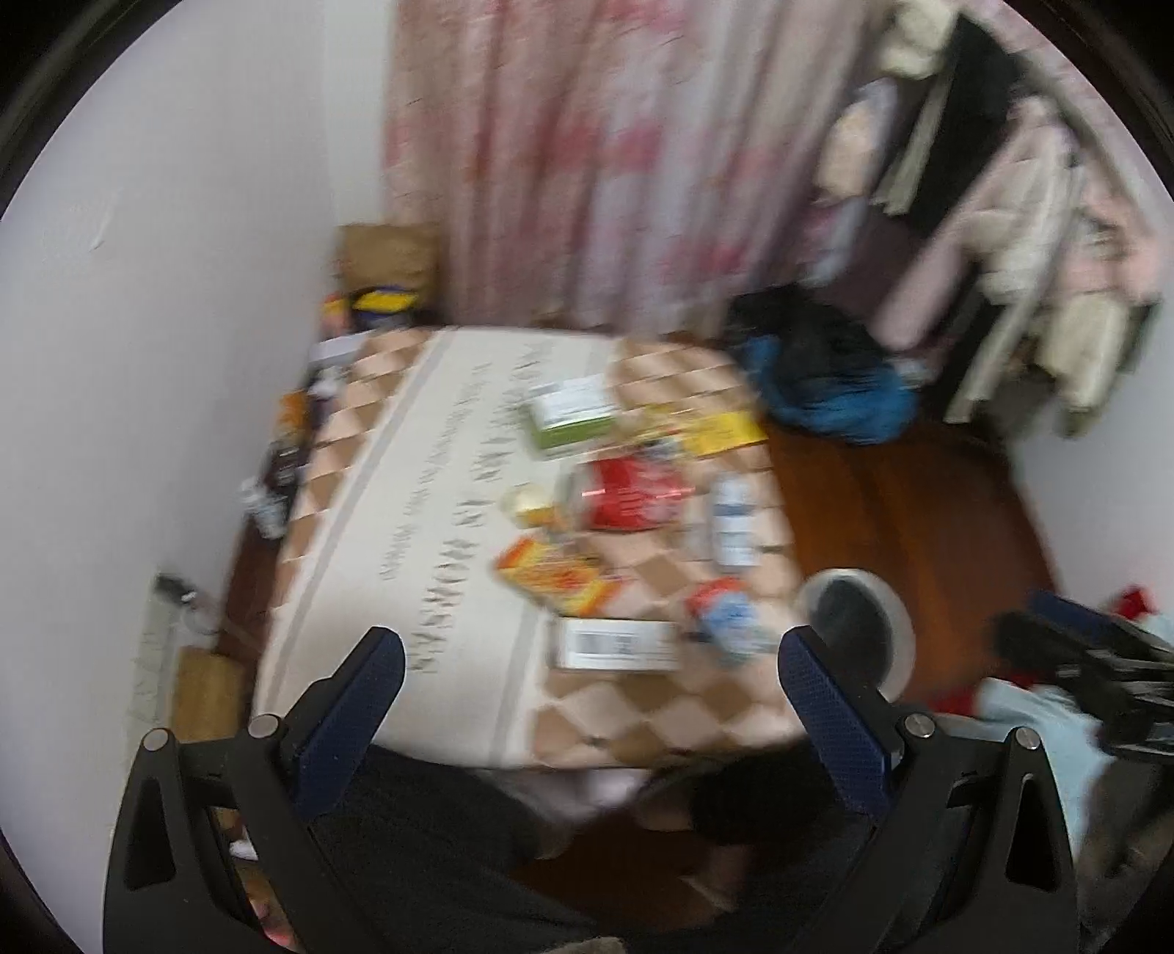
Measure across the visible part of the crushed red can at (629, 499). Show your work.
Actual span ~ 7.7 cm
Opposite edges: (628, 531), (632, 455)
Apparent span = sqrt((632 - 628)**2 + (531 - 455)**2) = 76 px
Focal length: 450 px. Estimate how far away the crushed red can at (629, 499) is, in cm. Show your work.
Depth = focal length * actual span / apparent span = 450 * 7.7 / 76 = 45.6 cm
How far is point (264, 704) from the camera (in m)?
0.294
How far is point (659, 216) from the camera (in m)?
0.983
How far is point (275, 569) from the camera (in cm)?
77.7
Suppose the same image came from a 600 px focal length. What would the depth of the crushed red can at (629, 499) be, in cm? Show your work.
Depth = focal length * actual span / apparent span = 600 * 7.7 / 76 = 60.8 cm
